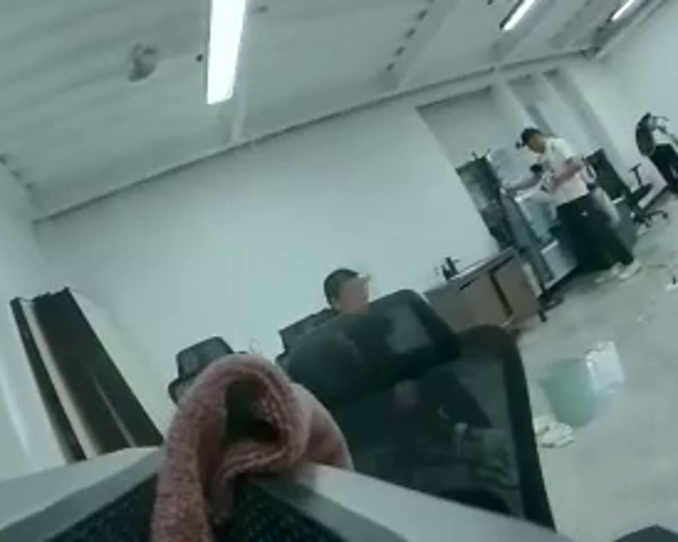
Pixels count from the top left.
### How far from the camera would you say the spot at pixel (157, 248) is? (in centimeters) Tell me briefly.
298 centimetres or so.

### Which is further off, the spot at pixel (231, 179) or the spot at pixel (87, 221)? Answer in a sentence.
The spot at pixel (231, 179) is the more distant one.

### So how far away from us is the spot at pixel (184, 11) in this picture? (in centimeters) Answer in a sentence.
I'd estimate 189 centimetres.

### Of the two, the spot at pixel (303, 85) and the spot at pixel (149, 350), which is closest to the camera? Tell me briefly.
Should be the spot at pixel (149, 350).

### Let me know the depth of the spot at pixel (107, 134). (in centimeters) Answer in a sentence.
The camera is 249 centimetres from the spot at pixel (107, 134).

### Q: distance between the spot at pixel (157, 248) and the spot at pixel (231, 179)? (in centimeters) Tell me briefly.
Somewhere around 98 centimetres.

